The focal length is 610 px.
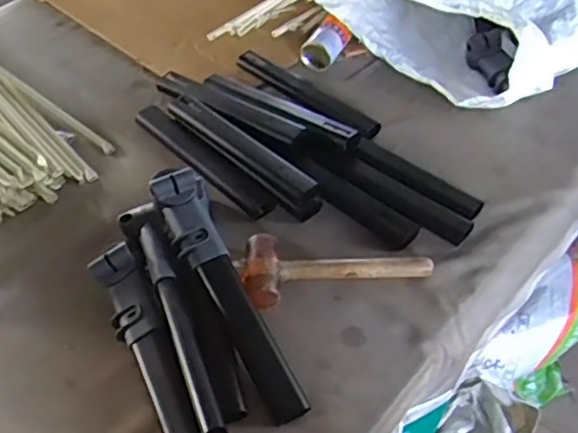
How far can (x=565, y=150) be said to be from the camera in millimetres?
1075

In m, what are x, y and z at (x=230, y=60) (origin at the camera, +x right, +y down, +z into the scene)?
(-0.118, -0.316, 1.238)

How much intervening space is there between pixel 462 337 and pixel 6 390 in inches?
23.88

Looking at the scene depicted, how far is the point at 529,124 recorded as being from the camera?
1.082 m

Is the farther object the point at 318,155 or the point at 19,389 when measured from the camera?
the point at 318,155

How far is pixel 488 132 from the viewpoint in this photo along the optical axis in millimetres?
1067

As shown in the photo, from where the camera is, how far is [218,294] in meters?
0.802

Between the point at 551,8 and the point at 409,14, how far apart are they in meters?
0.296

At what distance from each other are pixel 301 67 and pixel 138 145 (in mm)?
367

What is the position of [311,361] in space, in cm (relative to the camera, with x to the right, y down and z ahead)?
(2.9, 18.9, 78.6)

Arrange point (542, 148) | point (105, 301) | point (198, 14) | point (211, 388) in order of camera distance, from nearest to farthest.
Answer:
1. point (211, 388)
2. point (105, 301)
3. point (542, 148)
4. point (198, 14)

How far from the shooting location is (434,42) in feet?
4.187

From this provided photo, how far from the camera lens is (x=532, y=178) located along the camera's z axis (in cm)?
99.0

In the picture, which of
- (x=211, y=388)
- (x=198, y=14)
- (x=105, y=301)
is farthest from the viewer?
(x=198, y=14)

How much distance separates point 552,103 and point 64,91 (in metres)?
0.913

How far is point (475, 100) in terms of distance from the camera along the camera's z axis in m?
1.083

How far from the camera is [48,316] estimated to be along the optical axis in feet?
2.770

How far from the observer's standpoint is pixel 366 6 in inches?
50.11

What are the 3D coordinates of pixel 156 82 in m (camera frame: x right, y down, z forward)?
(-0.252, -0.254, 1.160)

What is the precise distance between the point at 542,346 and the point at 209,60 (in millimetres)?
994

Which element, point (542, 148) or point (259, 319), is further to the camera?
point (542, 148)

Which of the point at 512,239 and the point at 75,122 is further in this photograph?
the point at 75,122

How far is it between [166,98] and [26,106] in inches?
10.65
